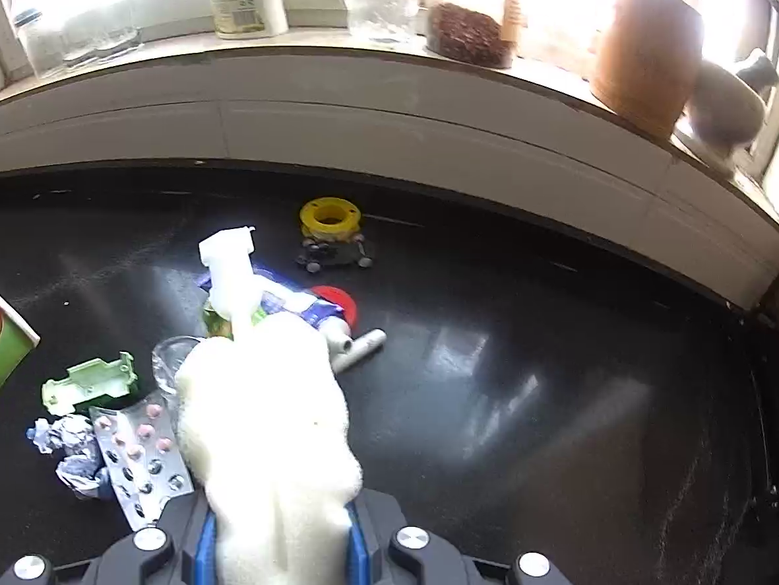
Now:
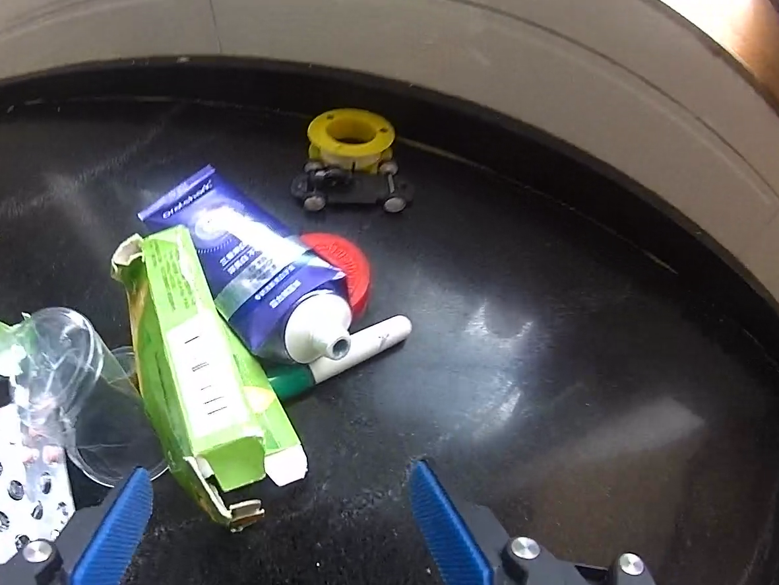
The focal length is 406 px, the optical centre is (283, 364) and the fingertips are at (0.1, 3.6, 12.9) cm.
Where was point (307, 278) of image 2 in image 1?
[321, 312]
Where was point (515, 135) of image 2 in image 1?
[448, 202]
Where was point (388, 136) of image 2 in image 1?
[356, 215]
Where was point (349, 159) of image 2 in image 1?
[332, 234]
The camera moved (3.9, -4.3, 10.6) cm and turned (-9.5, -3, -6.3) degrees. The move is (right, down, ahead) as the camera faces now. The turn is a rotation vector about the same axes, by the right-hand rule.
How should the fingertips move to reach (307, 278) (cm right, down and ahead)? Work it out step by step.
Match in image 1: (321, 312)
Lens distortion: small
Without the rotation = (321, 312) rotated by (9.5, 3, 6.3) degrees = (354, 247)
Disparity in x = 354 − 307 = 47 px
Pixels from centre = 354 − 283 = 71 px
Depth = (focal length × move right − pixels from centre × move ahead) ÷ disparity = (406 × 3.9 − 71 × 10.6) ÷ 47 = (1583.4 − 752.6) ÷ 47 = 830.8 ÷ 47 = 17.7 cm
Right of the camera = (x − centre x) × depth ÷ focal length = (307 − 283) × 17.7 ÷ 406 = 1.0 cm
Down from the camera = (y − centre y) × depth ÷ focal length = (278 − 364) × 17.7 ÷ 406 = -3.7 cm
From the fingertips = (right, down, depth) − fingertips = (1.0, -3.7, 17.7) − (0.1, 3.6, 12.9) = (0.9, -7.3, 4.8) cm
Between the fingers? no
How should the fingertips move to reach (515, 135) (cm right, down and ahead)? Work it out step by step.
Match in image 1: (448, 202)
Lens distortion: too large to triangulate
Estimated depth ≈ 20.2 cm
Right of the camera ≈ 15.3 cm
Down from the camera ≈ -15.1 cm
From the fingertips = (right, down, depth) − fingertips = (15.3, -15.1, 20.2) − (0.1, 3.6, 12.9) = (15.2, -18.7, 7.3) cm
Between the fingers? no
